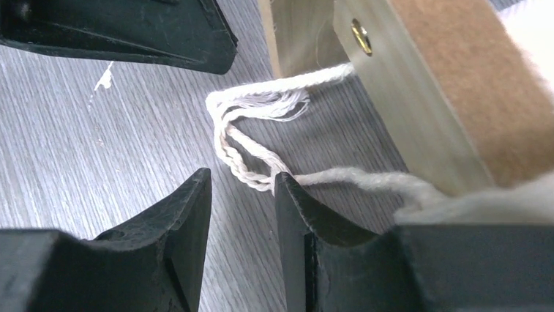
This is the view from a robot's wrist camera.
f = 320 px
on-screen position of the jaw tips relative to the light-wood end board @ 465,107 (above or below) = below
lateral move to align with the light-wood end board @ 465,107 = right by 3.6 cm
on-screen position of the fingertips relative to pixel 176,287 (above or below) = above
